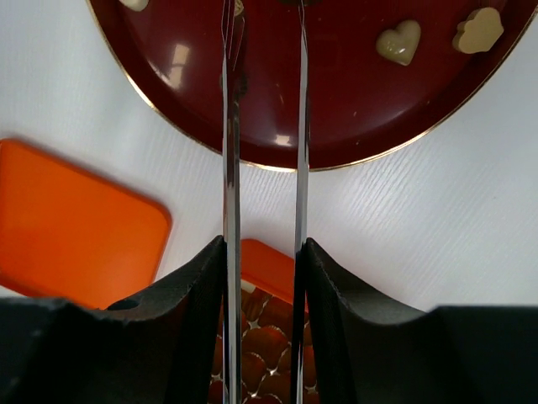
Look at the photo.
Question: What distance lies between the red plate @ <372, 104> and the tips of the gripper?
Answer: 15.7 centimeters

